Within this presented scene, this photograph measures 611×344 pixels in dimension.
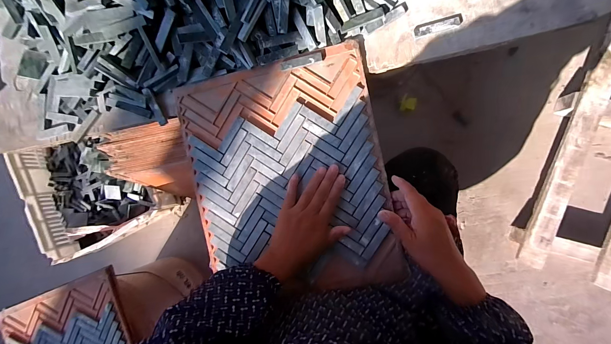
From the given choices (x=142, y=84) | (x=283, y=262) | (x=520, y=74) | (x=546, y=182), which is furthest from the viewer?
(x=520, y=74)

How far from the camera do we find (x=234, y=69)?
0.412 m

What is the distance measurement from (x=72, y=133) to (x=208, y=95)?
0.233 m

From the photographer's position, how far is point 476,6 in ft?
1.222

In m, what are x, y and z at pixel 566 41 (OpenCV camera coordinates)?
(0.733, -0.367, 0.748)

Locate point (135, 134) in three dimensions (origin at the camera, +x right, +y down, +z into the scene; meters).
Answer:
(-0.382, -0.084, 0.596)

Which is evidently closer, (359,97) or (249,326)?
(249,326)

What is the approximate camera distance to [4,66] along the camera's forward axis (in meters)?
0.424

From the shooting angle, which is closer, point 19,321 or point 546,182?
point 19,321

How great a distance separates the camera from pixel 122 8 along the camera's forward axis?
357mm

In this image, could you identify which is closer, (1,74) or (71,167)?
(1,74)

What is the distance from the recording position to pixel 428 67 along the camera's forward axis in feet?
2.640

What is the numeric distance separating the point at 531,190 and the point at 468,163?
185mm

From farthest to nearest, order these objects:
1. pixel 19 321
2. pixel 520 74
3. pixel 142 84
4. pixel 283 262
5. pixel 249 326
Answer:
pixel 520 74
pixel 19 321
pixel 142 84
pixel 283 262
pixel 249 326

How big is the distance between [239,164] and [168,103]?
0.149 metres

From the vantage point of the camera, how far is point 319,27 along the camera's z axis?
375 millimetres

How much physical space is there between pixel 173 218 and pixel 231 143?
60.6cm

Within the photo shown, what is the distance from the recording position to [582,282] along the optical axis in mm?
738

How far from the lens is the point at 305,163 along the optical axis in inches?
16.18

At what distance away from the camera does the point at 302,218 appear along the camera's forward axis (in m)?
0.385

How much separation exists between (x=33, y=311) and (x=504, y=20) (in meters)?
0.971

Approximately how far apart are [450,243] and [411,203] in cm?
6.5

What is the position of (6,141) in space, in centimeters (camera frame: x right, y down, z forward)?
(-46.3, -4.7, 41.2)
